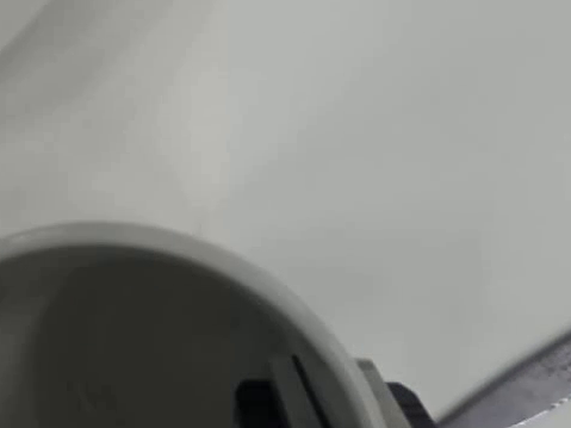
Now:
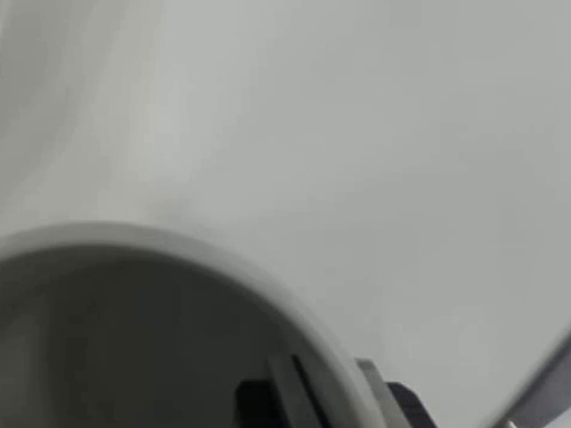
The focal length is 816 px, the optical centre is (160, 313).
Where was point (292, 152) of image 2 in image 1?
[303, 152]
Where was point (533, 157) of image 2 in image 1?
[509, 213]
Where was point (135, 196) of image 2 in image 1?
[151, 155]
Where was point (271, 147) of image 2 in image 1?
[285, 143]
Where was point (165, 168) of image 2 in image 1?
[185, 137]
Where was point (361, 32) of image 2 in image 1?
[391, 63]
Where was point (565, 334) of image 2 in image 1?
[495, 374]
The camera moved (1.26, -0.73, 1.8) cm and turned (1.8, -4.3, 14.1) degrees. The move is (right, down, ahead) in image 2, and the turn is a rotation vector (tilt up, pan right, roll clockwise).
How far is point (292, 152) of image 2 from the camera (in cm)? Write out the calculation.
Same point in image 1: (303, 152)
Lens distortion: small
Without the rotation = (303, 152) rotated by (-1.8, 4.3, -14.1) degrees = (324, 138)
Shift in x = 324 - 292 = 32 px
Pixels from centre = 324 - 160 = 164 px
Depth = (focal length * move right - pixels from centre * move ahead) / shift = (816 * 1.26 - 164 * 1.8) / 32 = (1028.16 - 295.2) / 32 = 732.96 / 32 = 22.9 cm
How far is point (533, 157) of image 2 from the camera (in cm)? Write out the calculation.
Same point in image 1: (509, 213)
Lens distortion: small
Without the rotation = (509, 213) rotated by (-1.8, 4.3, -14.1) degrees = (548, 144)
Shift in x = 548 - 533 = 15 px
Pixels from centre = 548 - 160 = 388 px
Depth = (focal length * move right - pixels from centre * move ahead) / shift = (816 * 1.26 - 388 * 1.8) / 15 = (1028.16 - 698.4) / 15 = 329.76 / 15 = 22.0 cm
